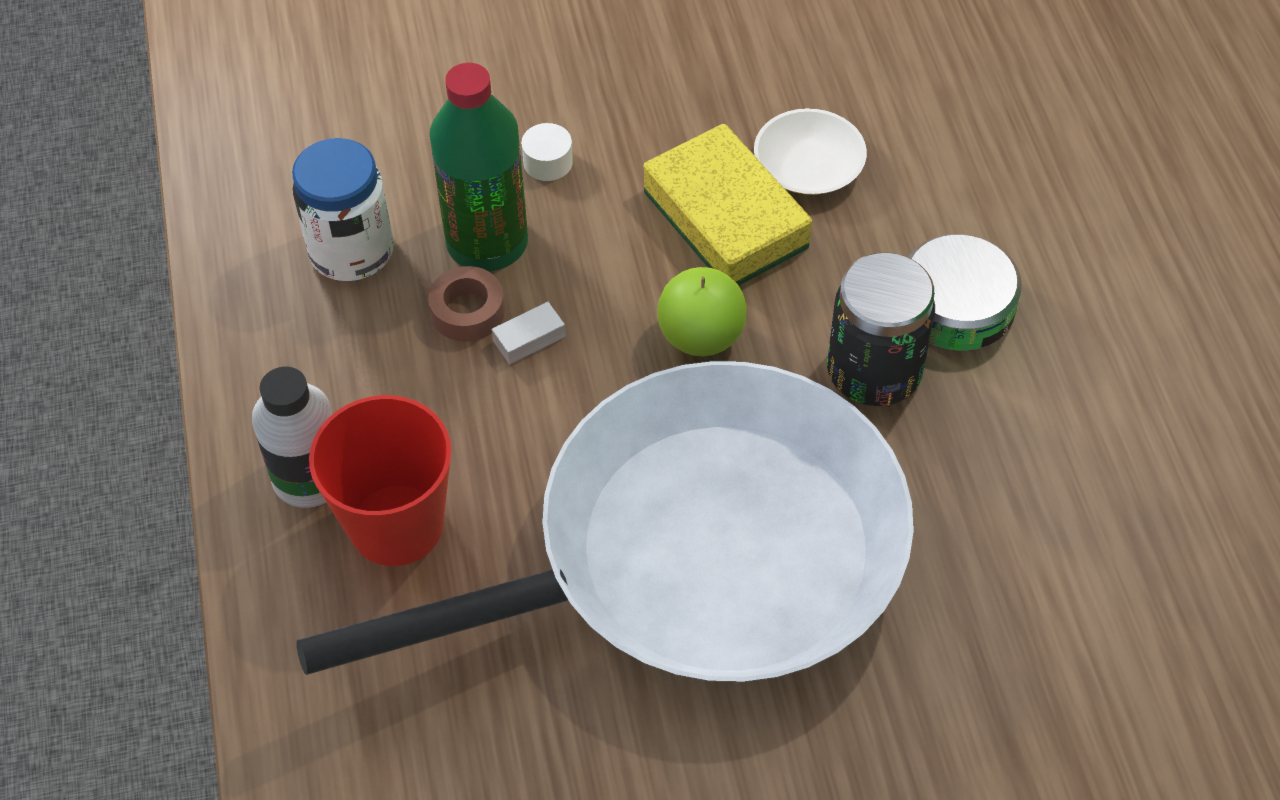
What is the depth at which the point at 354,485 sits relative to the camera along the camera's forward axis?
4.152 feet

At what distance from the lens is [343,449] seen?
48.79 inches

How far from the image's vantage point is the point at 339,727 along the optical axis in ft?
3.916

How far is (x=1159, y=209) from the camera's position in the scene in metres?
1.423

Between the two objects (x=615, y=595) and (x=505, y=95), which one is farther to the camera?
(x=505, y=95)

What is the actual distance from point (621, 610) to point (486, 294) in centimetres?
27.2

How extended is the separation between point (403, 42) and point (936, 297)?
0.493 m

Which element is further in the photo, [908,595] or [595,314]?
[595,314]

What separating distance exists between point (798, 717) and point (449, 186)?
0.440 metres

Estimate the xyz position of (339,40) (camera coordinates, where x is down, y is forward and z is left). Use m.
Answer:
(-0.290, 1.528, 0.243)

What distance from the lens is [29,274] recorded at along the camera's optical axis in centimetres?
249.9

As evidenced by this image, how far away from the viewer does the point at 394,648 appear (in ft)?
3.822

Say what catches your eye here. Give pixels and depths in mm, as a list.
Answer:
- can [969,290]: 1338 mm

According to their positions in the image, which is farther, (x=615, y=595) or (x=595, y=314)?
(x=595, y=314)

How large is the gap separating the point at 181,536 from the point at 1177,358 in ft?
4.366

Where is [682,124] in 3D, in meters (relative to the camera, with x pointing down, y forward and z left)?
(-0.215, 1.474, -0.033)

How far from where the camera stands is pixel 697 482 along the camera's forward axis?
128.8 cm

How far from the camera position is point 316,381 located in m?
1.342
